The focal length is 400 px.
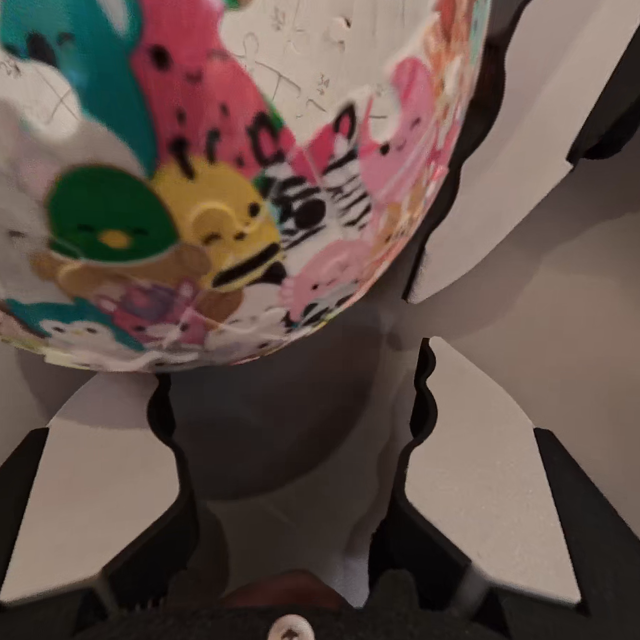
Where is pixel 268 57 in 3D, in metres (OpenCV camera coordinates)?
(-0.010, -0.046, 0.077)

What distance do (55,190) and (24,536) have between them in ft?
0.180

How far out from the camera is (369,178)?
2.27 inches

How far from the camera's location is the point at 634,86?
105mm

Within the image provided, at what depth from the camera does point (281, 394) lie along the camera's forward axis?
0.469 feet

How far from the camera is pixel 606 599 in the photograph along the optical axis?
0.055m

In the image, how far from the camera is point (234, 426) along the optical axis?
0.445 ft

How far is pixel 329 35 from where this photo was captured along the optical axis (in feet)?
0.232

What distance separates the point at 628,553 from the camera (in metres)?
0.062

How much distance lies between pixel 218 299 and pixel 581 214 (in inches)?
8.01

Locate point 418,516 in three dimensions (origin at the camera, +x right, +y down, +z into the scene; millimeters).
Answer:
(17, 34, 66)

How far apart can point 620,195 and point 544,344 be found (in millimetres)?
94

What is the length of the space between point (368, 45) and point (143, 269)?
4.7 cm

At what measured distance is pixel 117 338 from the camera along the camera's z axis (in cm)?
6.0

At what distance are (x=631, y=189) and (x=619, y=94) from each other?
0.442ft

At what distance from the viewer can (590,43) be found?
10.8 cm

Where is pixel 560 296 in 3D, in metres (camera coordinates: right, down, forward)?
(0.105, -0.009, 0.184)
